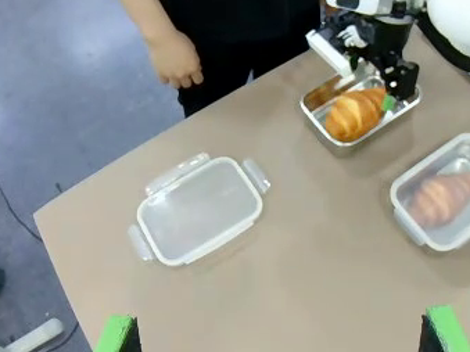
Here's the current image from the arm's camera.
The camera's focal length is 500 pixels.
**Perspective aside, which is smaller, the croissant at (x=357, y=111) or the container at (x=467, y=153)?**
The croissant.

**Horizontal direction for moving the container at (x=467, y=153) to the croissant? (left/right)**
Left.

